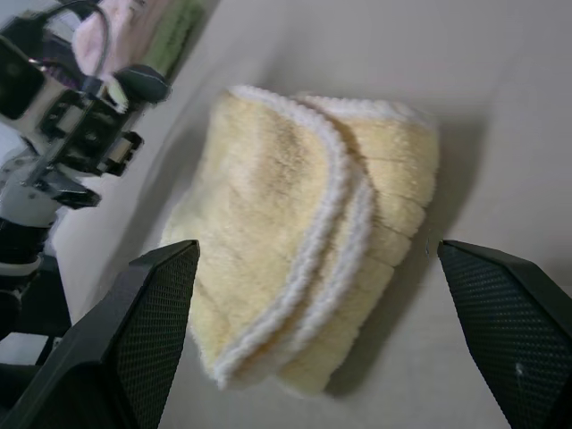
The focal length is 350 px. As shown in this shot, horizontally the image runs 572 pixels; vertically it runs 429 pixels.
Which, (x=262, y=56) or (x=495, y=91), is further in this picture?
(x=262, y=56)

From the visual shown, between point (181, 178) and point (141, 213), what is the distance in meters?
0.07

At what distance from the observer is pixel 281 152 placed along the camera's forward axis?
7.04 inches

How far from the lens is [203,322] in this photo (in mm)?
171

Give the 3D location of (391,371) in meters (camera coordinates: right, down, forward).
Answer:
(0.039, 0.055, 0.123)

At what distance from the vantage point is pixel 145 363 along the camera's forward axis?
6.5cm

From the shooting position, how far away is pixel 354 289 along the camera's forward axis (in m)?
0.13

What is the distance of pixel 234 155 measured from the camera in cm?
21.9

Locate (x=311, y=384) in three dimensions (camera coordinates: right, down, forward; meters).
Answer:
(0.012, 0.066, 0.136)

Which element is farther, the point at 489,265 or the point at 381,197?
the point at 381,197

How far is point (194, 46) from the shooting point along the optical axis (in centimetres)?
38.8

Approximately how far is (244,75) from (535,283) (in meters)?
0.25

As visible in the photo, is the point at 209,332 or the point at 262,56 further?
the point at 262,56

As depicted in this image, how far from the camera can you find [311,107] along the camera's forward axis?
175mm

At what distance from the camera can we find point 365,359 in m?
0.13

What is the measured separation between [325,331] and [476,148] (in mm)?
88

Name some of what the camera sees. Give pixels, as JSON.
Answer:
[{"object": "towel", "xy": [295, 251]}]

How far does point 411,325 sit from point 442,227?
0.120ft
